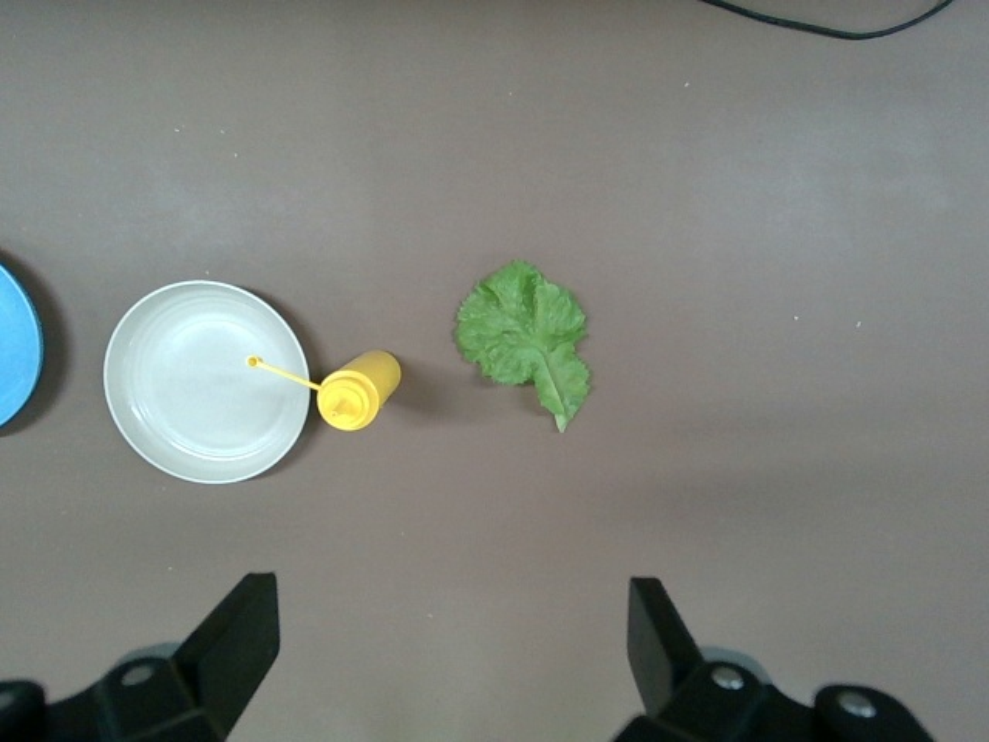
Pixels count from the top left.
Q: Estimate the distance from the camera to the lettuce at column 526, row 331. A rough figure will do. Answer in a sentence.
A: The distance between the camera and the lettuce at column 526, row 331 comes out to 57cm.
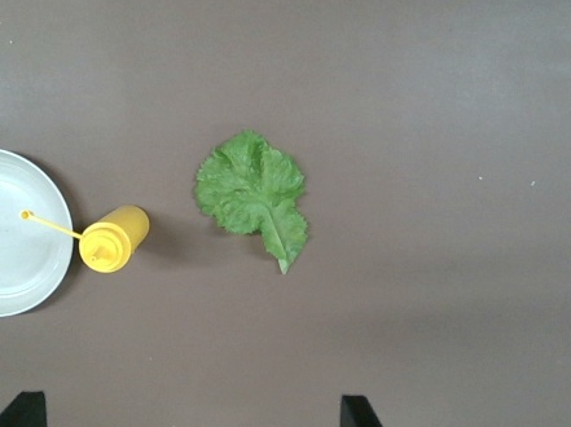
Q: Estimate the distance from the camera to the yellow squeeze bottle at column 114, row 237. A rough figure will do. Answer in a sentence.
A: The distance between the camera and the yellow squeeze bottle at column 114, row 237 comes out to 45cm.
